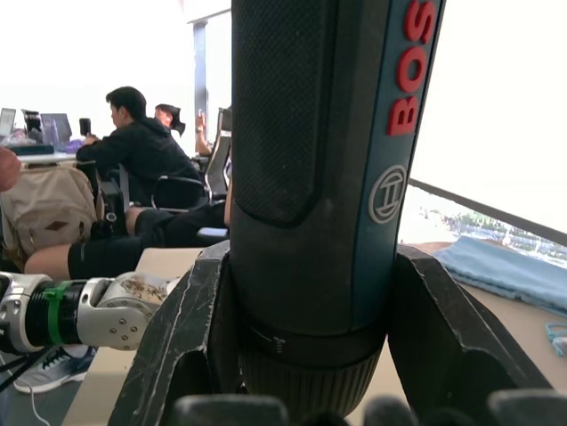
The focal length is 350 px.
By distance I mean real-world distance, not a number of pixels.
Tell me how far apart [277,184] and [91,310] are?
12.12 inches

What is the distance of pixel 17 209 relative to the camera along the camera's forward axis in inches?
42.44

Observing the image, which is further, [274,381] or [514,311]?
[514,311]

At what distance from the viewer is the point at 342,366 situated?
0.076m

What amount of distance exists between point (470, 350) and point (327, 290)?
0.084ft

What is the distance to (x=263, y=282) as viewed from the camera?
0.232 ft

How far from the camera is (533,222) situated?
811mm

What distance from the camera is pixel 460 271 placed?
616 millimetres

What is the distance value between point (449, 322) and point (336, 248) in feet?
0.075

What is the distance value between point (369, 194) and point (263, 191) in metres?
0.019

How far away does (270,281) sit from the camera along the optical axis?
7.0 centimetres

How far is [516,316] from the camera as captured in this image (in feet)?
1.702

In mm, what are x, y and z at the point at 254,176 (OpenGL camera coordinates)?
(-5, 7, -64)

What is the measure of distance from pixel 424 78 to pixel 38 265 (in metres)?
1.360

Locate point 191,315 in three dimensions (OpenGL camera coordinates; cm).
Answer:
(-1.6, -1.8, -6.3)

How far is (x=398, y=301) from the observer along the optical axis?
79 mm

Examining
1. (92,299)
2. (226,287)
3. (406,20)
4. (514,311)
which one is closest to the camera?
(406,20)

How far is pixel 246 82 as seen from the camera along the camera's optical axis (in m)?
0.061

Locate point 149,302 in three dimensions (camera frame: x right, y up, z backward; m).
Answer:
(-0.119, -0.079, -0.310)

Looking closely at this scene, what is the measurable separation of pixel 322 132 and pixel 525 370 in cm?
5.0

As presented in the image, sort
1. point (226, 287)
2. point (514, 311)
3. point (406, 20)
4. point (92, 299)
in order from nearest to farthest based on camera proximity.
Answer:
point (406, 20)
point (226, 287)
point (92, 299)
point (514, 311)

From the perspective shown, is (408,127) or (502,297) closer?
(408,127)

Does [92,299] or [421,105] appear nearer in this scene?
[421,105]
